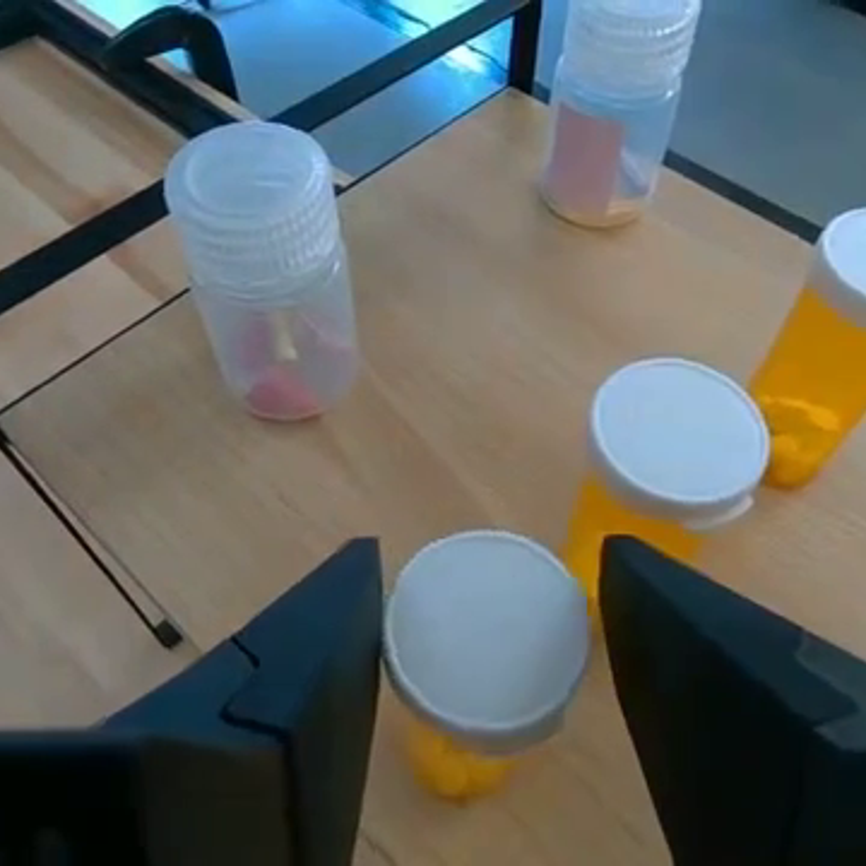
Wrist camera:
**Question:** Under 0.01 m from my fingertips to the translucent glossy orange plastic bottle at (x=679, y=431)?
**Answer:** no

